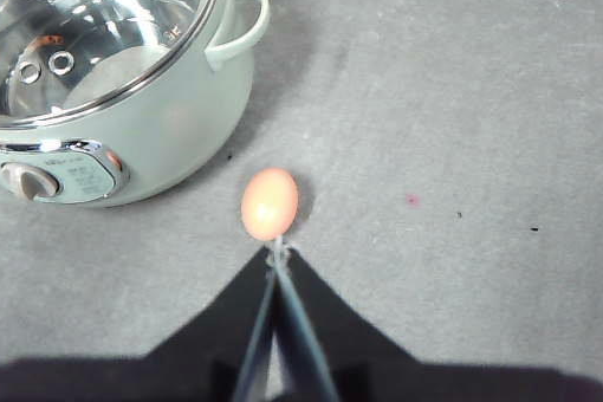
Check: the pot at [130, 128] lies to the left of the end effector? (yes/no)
yes

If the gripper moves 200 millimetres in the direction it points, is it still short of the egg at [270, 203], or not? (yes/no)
yes

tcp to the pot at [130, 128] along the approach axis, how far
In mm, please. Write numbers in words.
two hundred twenty-six millimetres

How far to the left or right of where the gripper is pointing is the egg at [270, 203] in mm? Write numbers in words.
left by nine millimetres

